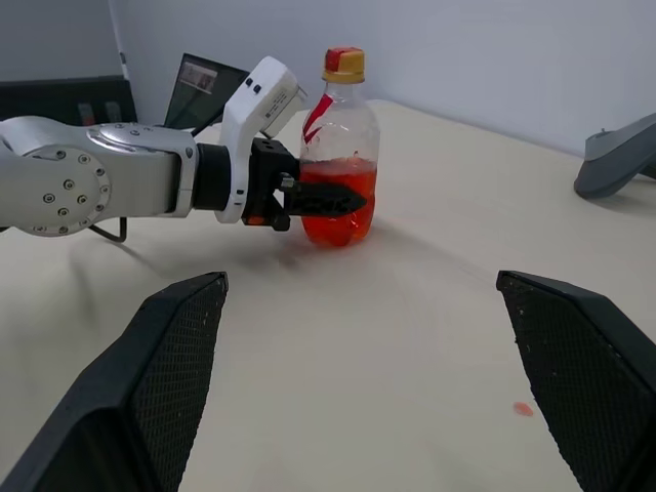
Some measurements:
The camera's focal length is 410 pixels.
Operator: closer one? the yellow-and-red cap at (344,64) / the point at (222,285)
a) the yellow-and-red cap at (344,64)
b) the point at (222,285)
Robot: b
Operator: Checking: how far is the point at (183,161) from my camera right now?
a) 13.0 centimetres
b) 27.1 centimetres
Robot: b
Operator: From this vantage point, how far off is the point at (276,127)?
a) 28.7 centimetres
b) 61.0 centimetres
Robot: a
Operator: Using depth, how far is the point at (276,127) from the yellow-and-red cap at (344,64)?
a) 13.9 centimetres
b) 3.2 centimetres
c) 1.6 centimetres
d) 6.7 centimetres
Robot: d
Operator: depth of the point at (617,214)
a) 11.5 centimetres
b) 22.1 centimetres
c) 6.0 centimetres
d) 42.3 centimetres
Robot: d
